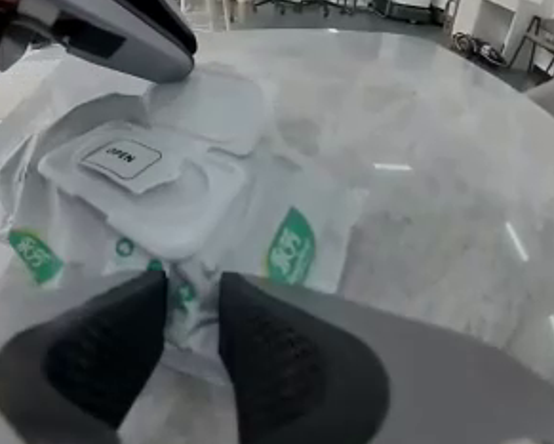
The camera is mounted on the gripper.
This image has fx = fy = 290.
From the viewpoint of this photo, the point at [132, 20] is 4 inches away.
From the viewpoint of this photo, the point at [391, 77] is 13 inches away.
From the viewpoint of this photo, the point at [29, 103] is 8 inches away.
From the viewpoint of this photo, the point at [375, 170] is 8 inches away.
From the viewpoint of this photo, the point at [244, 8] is 126 inches away.
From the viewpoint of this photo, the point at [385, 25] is 125 inches away.
